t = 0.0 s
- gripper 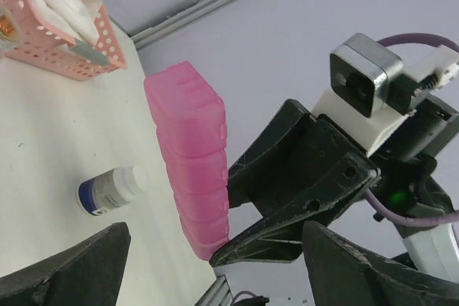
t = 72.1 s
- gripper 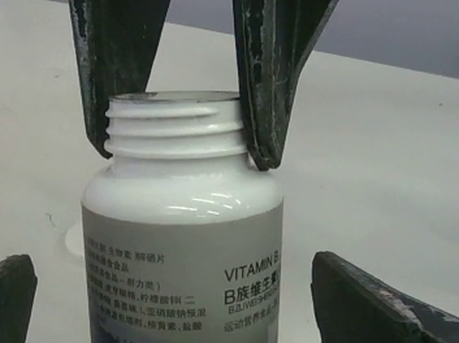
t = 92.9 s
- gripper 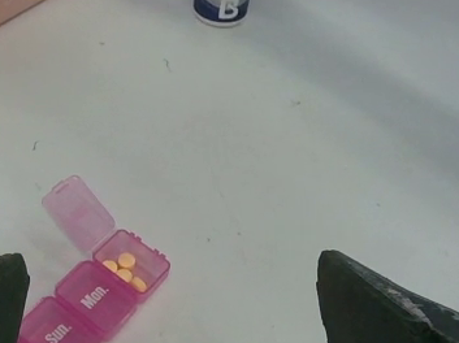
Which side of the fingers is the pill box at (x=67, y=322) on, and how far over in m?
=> Just about 0.053 m to the left.
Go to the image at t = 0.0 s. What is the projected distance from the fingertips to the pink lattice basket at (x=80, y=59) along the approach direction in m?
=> That'd be 0.343 m.
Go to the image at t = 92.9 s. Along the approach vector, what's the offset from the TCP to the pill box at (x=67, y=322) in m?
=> 0.033 m forward.
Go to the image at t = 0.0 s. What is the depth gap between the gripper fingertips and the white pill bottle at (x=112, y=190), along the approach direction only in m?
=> 0.166 m along the approach axis.
